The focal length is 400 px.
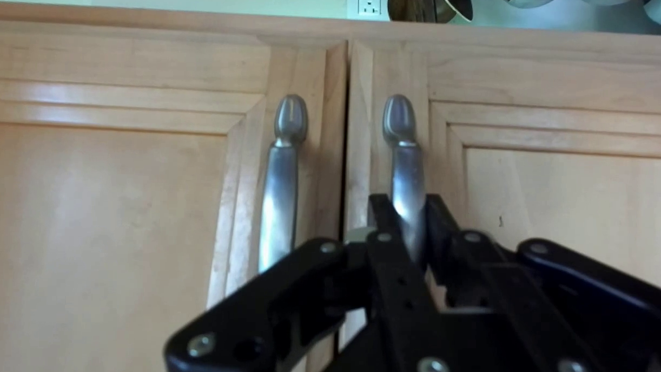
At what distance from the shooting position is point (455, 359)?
0.236 feet

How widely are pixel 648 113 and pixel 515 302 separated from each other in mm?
175

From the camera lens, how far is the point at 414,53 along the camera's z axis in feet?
0.68

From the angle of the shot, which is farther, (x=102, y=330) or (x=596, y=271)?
(x=102, y=330)

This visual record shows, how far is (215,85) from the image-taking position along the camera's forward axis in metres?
0.20

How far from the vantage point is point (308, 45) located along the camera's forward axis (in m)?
0.21

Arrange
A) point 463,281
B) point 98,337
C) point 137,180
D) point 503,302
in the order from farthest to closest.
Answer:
point 137,180, point 98,337, point 463,281, point 503,302

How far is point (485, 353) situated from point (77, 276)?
180mm

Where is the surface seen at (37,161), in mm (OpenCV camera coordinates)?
(-146, -12, 200)

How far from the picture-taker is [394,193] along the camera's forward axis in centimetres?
16.4

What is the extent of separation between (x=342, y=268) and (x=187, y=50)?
15.2 centimetres

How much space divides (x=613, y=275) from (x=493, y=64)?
132mm

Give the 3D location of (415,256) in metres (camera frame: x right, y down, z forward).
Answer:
(0.032, 0.027, 0.149)

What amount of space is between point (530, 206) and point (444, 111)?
0.205 feet

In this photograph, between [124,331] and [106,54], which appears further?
[106,54]

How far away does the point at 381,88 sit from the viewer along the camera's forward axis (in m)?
0.20

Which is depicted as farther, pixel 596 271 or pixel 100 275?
pixel 100 275

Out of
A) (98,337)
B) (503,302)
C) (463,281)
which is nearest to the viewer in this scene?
(503,302)

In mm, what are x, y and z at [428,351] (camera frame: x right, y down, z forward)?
(18, 30, 72)

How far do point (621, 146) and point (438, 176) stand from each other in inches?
3.84

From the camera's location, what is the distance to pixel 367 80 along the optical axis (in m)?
0.20

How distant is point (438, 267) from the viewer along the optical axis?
14.5 cm

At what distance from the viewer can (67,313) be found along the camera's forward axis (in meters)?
0.18
